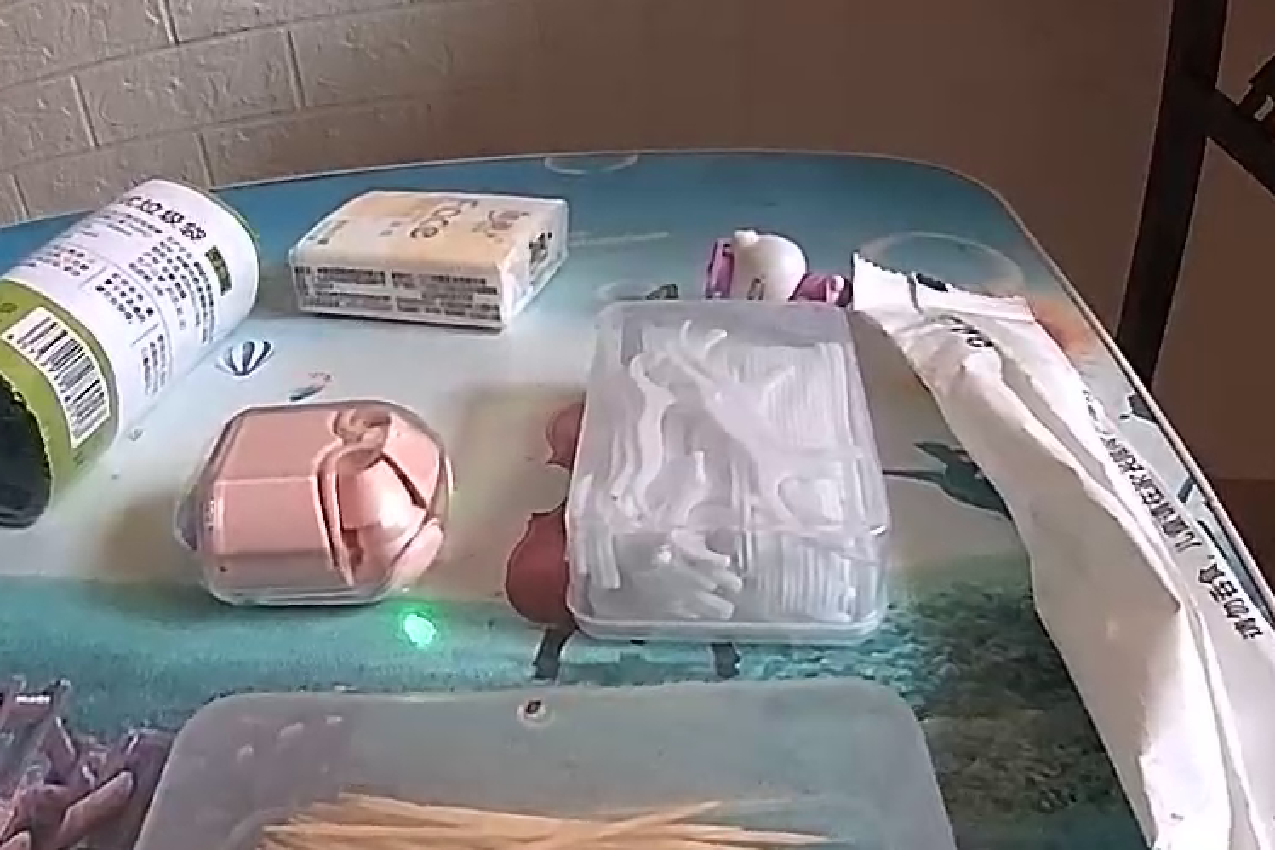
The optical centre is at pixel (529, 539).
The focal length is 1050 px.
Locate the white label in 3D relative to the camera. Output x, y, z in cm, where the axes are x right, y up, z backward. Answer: (-9.8, 4.2, -20.3)
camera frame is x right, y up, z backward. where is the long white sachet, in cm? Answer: (9.2, -0.1, -14.4)
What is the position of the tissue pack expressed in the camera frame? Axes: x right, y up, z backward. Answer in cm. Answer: (-2.6, 7.8, -25.4)
